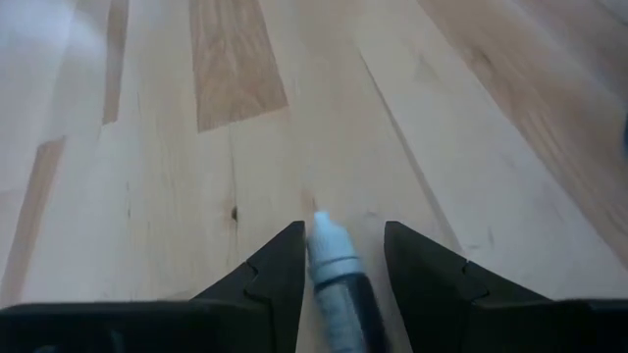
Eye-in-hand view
Checking the spot at pixel (58, 91) against the spot at pixel (373, 99), the one with less depth is the spot at pixel (373, 99).
The camera depth at the spot at pixel (590, 134) is 0.124 meters.
The range from the camera to the spot at pixel (353, 156) is 0.135 meters.
The distance between the lens and the spot at pixel (440, 144) is 0.132 meters.
Going straight from the spot at pixel (373, 99) to the spot at pixel (353, 156) covers 0.033 meters.
Measured from the camera, the spot at pixel (275, 57) sits behind the spot at pixel (531, 78) by 0.033 meters.
Taking depth into account, the spot at pixel (531, 78) and the spot at pixel (590, 134) are 0.035 meters apart.
